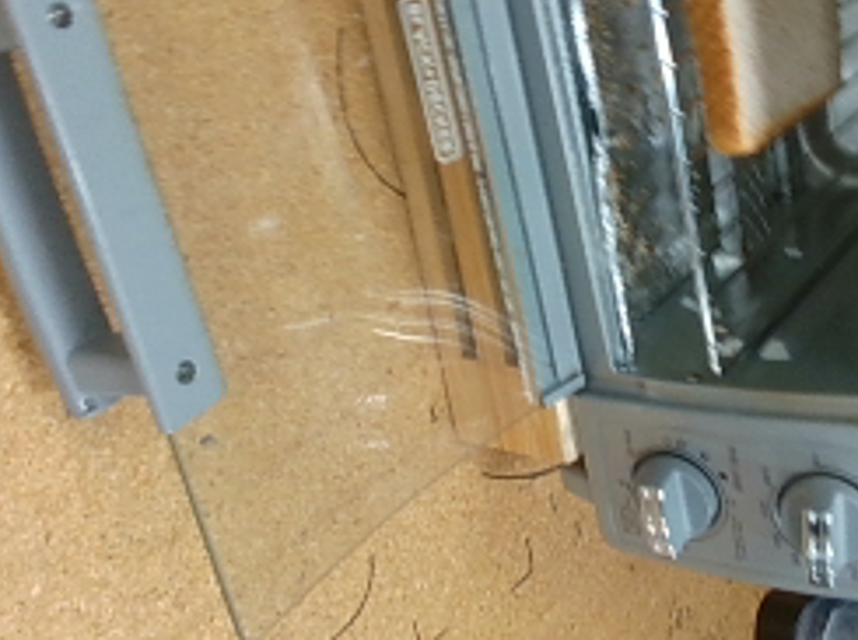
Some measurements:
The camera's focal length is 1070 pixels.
Sorting the brown crust at pixel (x=705, y=12) and the shiny temperature knob at pixel (x=677, y=498) by pixel row counted from the top, largest first, which ends up first in the list: the shiny temperature knob at pixel (x=677, y=498) or the brown crust at pixel (x=705, y=12)?

The shiny temperature knob

After spinning the image half a turn, is the brown crust at pixel (x=705, y=12) on the right-hand side?

No

One statement says the brown crust at pixel (x=705, y=12) is right of the image centre; another says it is left. Which should be rejected, the second or the first?

The second

